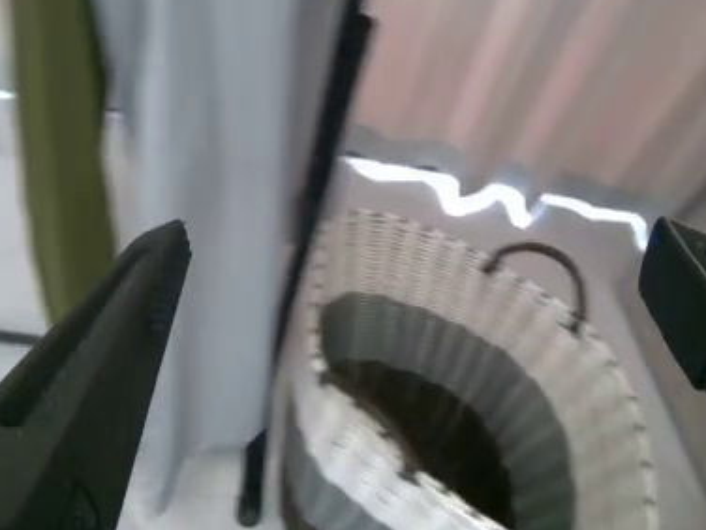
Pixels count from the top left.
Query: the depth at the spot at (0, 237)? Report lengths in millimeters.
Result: 1197 mm
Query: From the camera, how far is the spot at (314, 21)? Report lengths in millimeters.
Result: 524 mm
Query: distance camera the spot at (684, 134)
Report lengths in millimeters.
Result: 1526 mm
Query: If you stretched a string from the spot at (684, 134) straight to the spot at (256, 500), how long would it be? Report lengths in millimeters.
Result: 1353 mm
